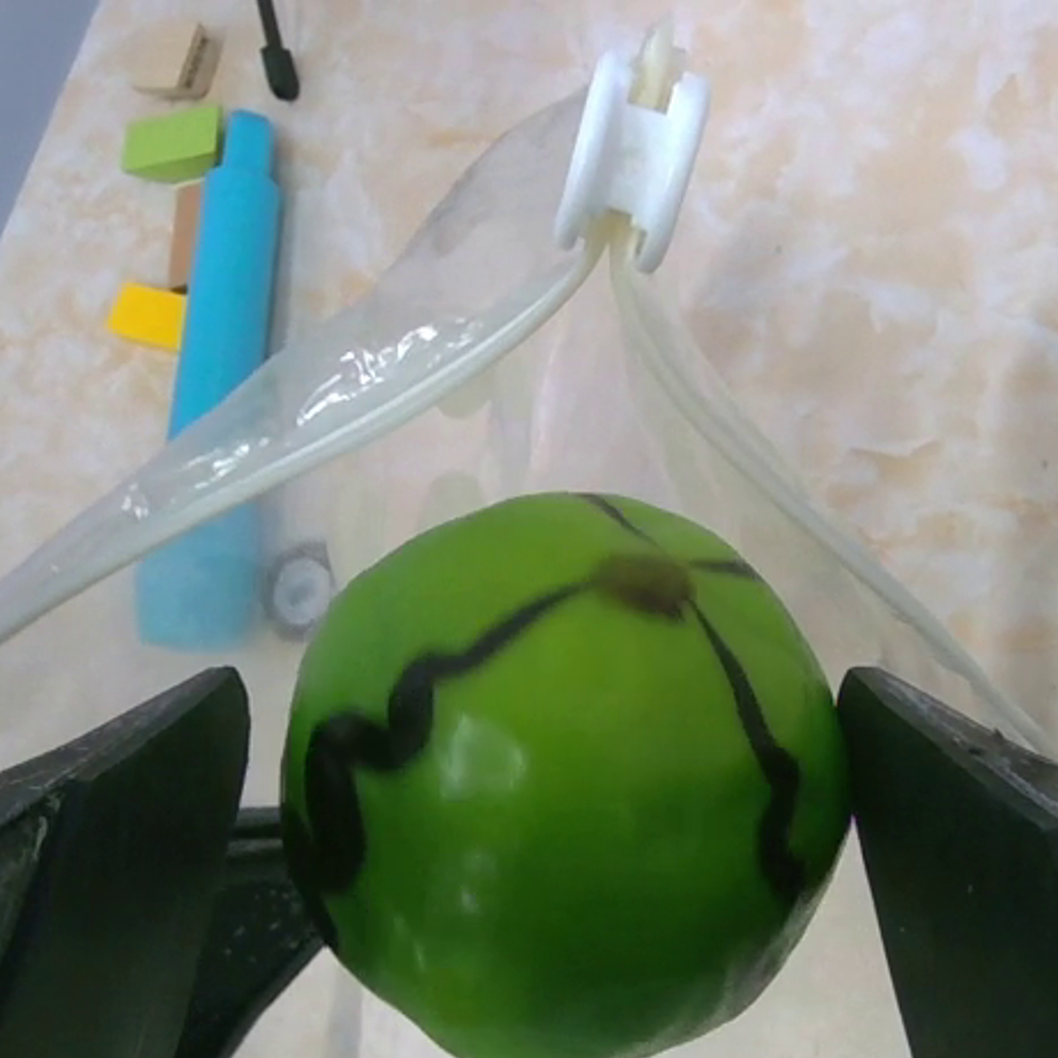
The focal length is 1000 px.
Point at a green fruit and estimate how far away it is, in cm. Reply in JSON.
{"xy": [564, 753], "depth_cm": 10.9}
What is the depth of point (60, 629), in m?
0.436
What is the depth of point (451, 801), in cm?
10.8
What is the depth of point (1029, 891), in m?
0.090
